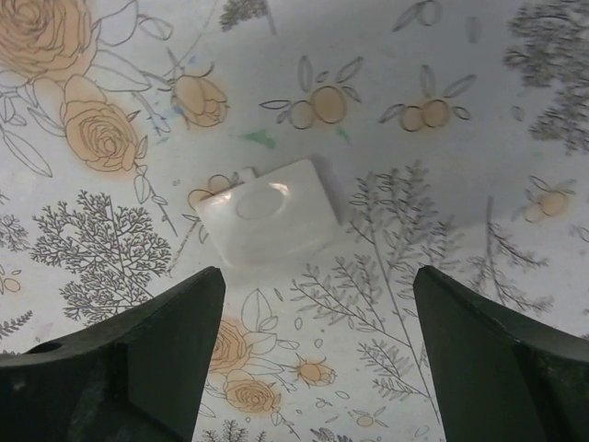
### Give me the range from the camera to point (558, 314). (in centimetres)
17.2 cm

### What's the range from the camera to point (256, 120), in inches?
5.5 in

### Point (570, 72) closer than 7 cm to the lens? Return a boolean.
False

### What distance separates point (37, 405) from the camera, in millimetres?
56 mm

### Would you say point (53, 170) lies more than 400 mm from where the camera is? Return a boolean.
False

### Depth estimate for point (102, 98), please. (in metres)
0.141 m

